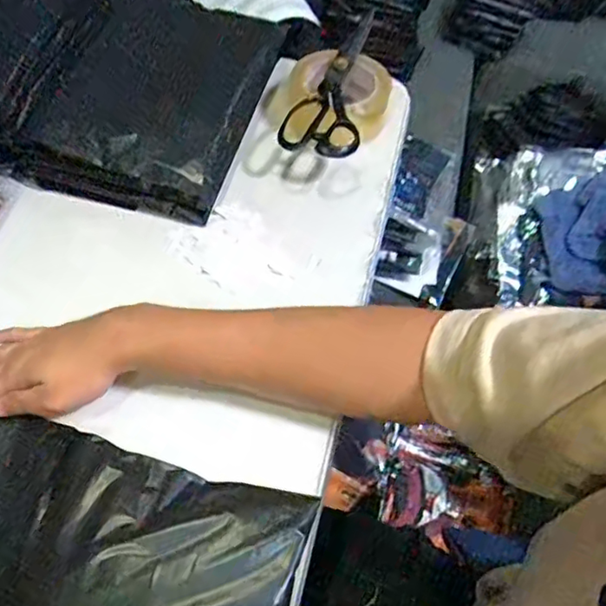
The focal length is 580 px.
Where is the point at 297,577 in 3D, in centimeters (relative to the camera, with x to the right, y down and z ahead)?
(-0.4, 19.3, 40.1)

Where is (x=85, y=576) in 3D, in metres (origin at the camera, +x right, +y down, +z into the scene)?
(-0.150, 0.189, 0.380)

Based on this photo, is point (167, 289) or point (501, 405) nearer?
point (501, 405)

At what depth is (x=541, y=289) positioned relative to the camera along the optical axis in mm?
1026

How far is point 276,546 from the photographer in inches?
15.82

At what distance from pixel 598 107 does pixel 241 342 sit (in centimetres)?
123.3

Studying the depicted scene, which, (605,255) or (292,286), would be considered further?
(605,255)

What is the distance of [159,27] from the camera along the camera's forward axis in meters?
0.602

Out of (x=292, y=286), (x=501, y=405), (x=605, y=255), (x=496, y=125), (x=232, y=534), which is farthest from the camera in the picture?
(x=496, y=125)

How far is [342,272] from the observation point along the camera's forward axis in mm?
567

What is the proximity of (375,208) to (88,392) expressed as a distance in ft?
1.096

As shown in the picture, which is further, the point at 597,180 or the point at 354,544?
the point at 597,180

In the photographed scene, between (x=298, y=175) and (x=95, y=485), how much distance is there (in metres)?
0.388

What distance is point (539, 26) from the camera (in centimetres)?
127.2

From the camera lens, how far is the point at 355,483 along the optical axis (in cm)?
101.0

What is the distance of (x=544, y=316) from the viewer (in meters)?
0.392

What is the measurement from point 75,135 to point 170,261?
0.519ft

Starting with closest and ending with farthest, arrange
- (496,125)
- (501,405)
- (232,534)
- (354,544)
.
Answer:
(501,405) < (232,534) < (354,544) < (496,125)

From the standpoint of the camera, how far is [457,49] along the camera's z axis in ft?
4.078

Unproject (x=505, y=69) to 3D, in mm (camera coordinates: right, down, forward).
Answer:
(417, -484, 1291)

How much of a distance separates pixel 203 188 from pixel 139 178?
66mm

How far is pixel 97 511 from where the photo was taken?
1.338 ft

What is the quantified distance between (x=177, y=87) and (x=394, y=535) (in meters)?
0.524
